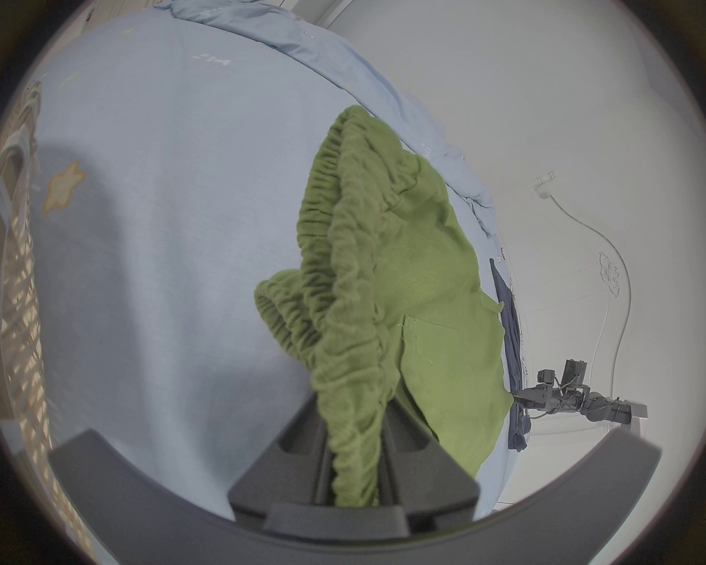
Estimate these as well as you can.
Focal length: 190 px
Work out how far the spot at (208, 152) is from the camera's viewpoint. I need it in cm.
9.4
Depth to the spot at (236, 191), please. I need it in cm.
10.2
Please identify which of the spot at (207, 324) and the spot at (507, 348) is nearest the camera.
spot at (207, 324)
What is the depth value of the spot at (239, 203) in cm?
10.2
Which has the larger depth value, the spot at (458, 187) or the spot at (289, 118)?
spot at (458, 187)
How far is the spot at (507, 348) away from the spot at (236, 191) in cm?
69.9
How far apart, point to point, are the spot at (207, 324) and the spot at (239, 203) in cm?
7.3
